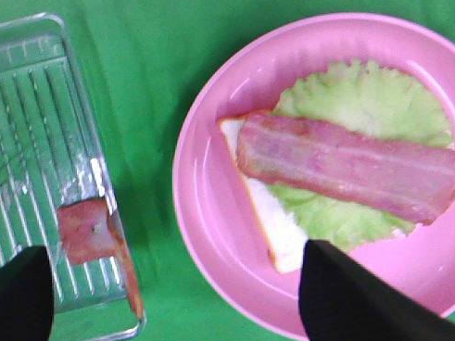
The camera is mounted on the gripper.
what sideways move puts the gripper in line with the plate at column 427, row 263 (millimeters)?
right: 170 mm

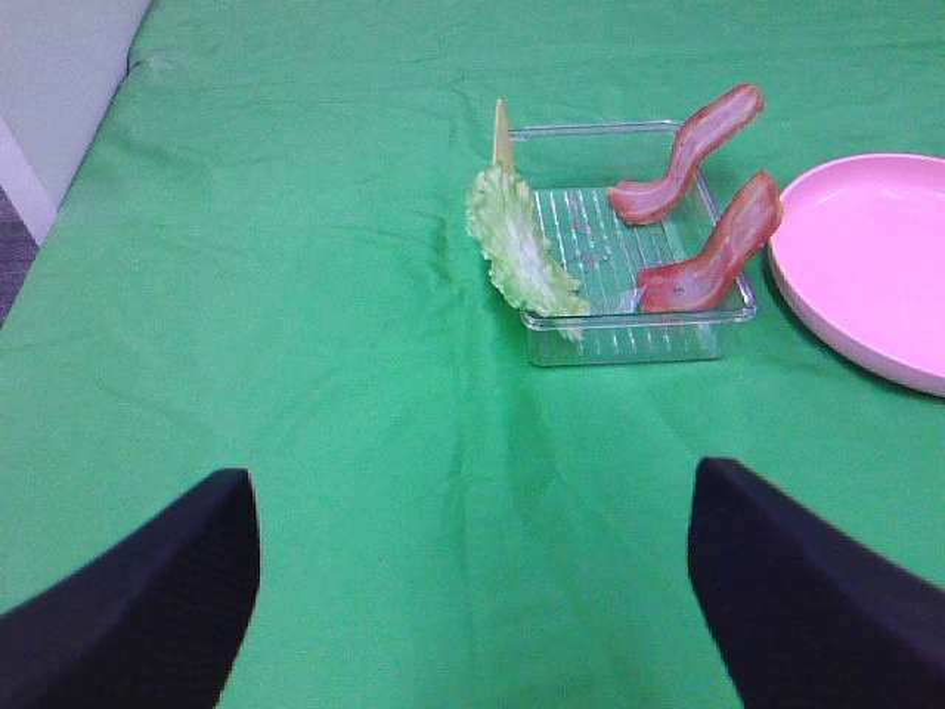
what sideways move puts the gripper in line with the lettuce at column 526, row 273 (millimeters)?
right: 38 mm

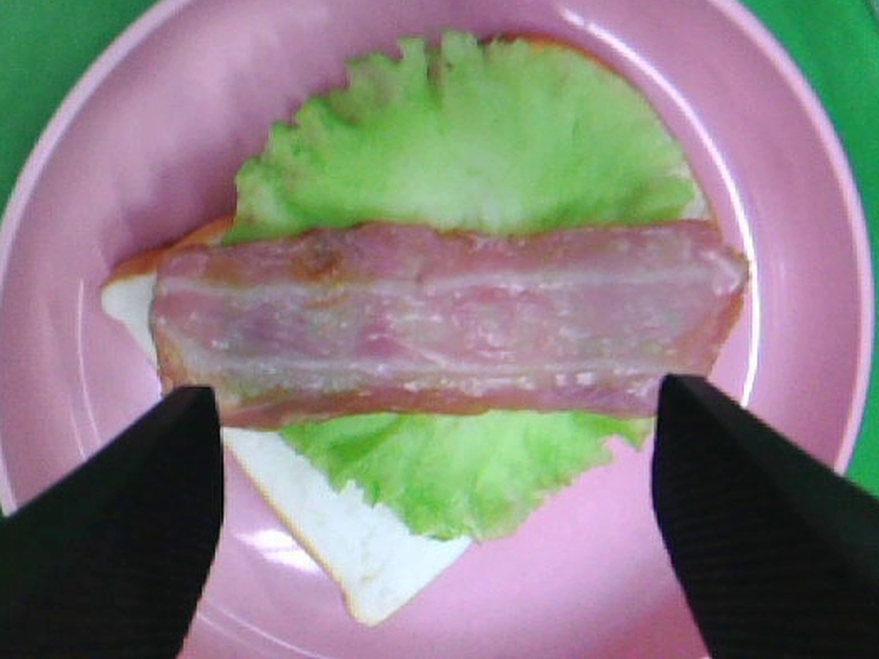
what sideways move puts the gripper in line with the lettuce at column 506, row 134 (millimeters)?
right: 18 mm

